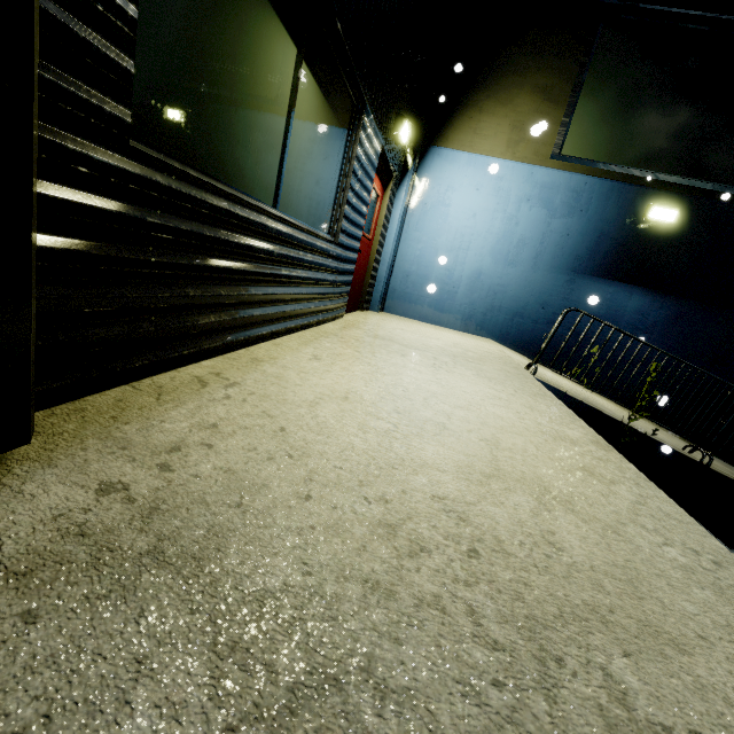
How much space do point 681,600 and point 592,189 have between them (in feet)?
26.5

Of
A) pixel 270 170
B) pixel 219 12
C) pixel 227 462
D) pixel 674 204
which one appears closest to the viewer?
pixel 227 462

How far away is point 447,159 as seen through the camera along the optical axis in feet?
24.7

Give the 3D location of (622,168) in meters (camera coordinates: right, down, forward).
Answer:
(4.87, -3.80, 7.01)

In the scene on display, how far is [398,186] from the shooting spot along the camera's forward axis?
732 centimetres

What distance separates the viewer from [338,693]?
2.22 ft

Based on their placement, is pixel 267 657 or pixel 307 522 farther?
pixel 307 522

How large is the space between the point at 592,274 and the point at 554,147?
2.60 metres

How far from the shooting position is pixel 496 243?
25.2 feet

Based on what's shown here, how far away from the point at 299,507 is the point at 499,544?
667 millimetres

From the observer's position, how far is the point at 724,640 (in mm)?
1030

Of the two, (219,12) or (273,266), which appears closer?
(219,12)

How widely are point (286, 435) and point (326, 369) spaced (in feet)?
3.81

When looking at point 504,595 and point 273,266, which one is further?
point 273,266

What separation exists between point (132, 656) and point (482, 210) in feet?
27.5

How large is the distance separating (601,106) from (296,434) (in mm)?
8889

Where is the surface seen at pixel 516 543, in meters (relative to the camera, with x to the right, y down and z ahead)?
(0.51, 0.59, 1.24)

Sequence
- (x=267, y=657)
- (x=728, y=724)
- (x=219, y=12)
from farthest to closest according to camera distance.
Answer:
(x=219, y=12) → (x=728, y=724) → (x=267, y=657)

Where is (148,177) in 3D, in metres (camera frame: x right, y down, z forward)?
(-0.91, -0.79, 1.52)

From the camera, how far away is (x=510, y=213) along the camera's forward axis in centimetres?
751

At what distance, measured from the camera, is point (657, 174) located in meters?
6.93

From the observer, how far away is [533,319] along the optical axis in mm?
7836

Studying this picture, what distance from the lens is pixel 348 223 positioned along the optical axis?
4.57 meters
